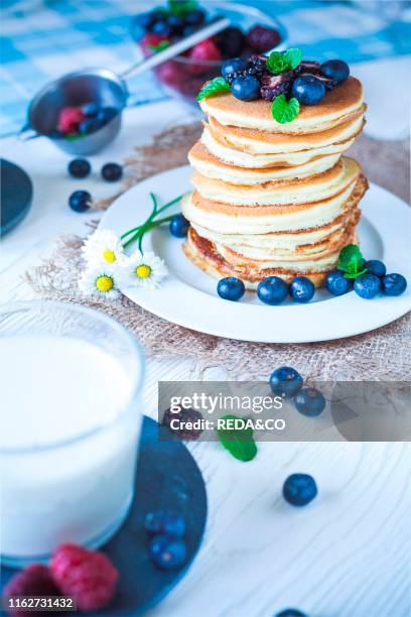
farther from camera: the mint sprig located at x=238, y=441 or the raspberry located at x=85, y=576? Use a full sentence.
Depth comparison of the mint sprig located at x=238, y=441 and the raspberry located at x=85, y=576: the farther is the mint sprig.
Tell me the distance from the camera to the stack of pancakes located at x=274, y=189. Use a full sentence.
Along the camera's viewing axis, the stack of pancakes located at x=274, y=189 is 58.6 centimeters out.
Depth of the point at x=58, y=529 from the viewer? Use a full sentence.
Measured from the camera, the point at x=58, y=529 is 44.6 centimeters away.
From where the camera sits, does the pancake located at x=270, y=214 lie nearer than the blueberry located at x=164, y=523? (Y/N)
N
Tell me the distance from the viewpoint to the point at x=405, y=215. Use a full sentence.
Seen from the camera, the point at x=405, y=215 lies at a depth of 66.3 centimeters.
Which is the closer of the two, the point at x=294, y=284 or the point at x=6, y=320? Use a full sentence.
Comparing the point at x=294, y=284 and the point at x=6, y=320, the smaller distance from the camera belongs to the point at x=6, y=320.
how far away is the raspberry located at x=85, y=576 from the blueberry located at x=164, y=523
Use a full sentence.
The distance from the blueberry located at x=164, y=523 to the raspberry located at x=85, y=576 is 4.5 centimeters.
